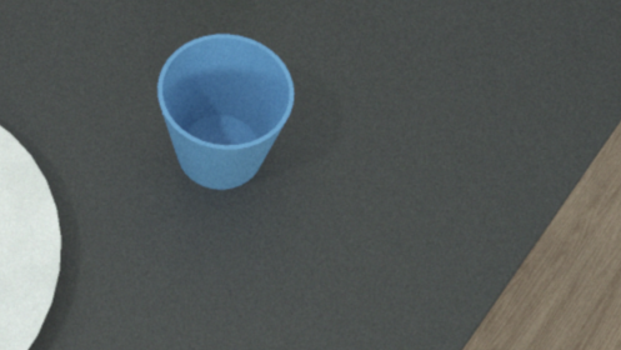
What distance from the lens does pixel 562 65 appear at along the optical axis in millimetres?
790

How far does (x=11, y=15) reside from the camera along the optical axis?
2.435ft

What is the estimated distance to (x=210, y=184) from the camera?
2.254 feet

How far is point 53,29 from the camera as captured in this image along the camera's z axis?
2.432ft

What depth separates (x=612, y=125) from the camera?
0.769m

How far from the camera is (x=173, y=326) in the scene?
643 mm
